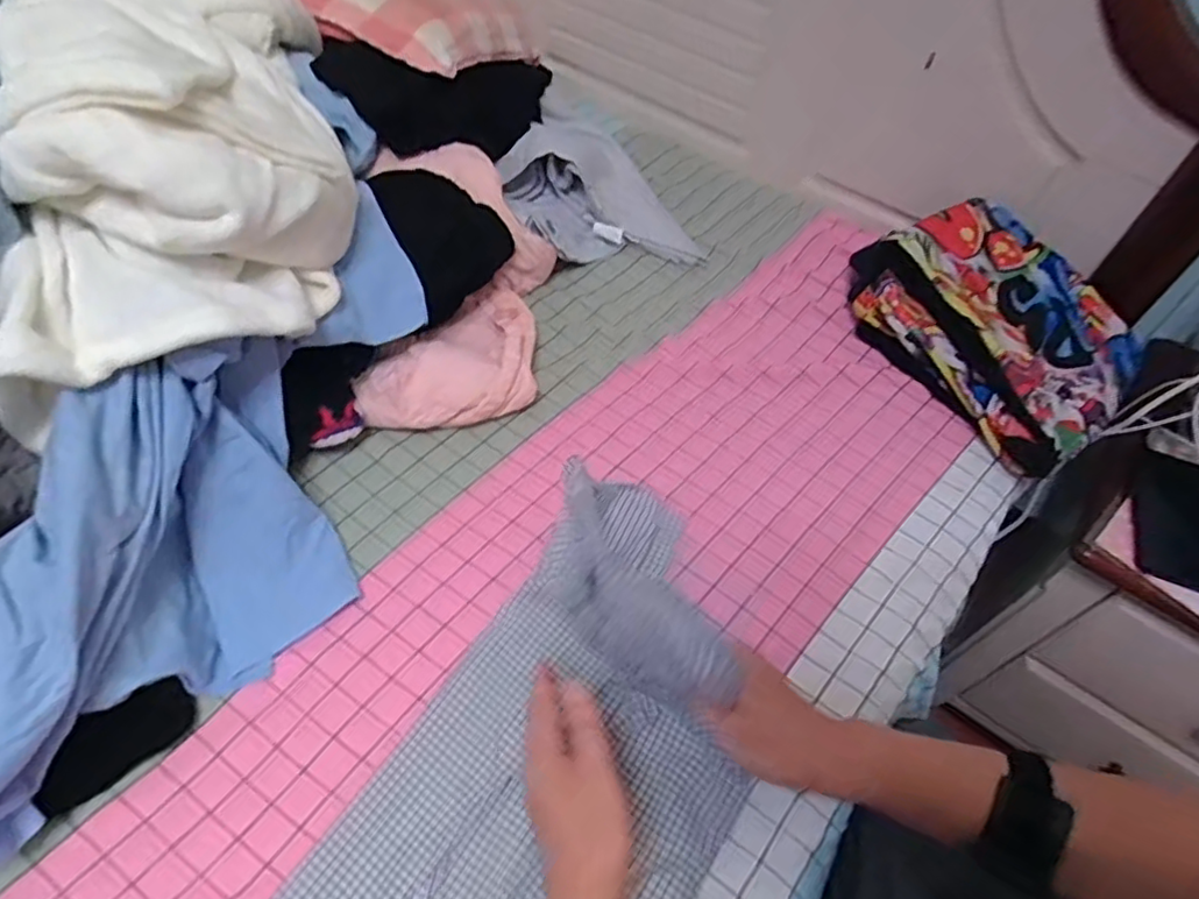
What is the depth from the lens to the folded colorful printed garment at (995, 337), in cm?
80.6
